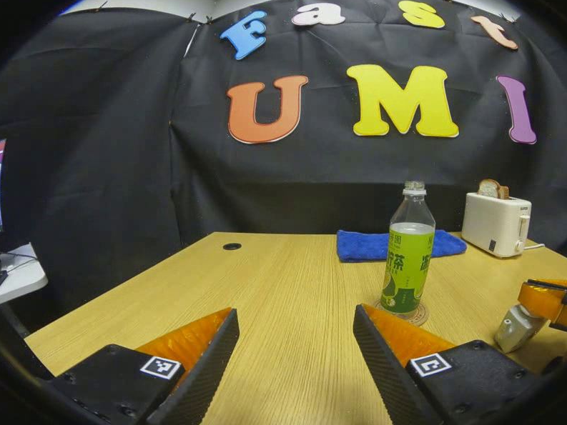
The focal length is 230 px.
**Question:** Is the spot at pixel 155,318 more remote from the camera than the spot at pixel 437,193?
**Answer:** No

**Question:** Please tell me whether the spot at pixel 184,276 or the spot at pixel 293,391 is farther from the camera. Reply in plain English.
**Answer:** The spot at pixel 184,276 lies farther out.

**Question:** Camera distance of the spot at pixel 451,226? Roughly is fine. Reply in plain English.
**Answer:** I'd say 57 cm.

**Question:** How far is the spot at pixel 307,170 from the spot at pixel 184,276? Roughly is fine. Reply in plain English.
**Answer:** Roughly 46 cm.

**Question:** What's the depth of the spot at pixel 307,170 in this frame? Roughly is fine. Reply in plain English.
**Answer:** Roughly 65 cm from the viewpoint.

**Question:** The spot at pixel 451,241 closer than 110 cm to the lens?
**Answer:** Yes

